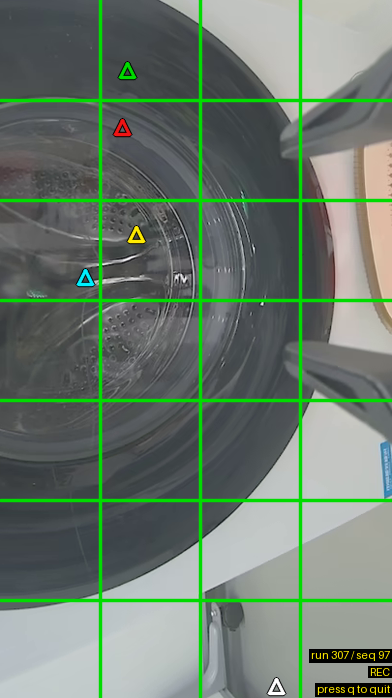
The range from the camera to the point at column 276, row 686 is 105.4cm.
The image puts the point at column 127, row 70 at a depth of 33.5cm.
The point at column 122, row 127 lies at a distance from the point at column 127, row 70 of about 5.8cm.
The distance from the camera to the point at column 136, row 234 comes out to 44.3cm.
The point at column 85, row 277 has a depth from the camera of 43.2cm.
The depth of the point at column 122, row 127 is 38.8cm.
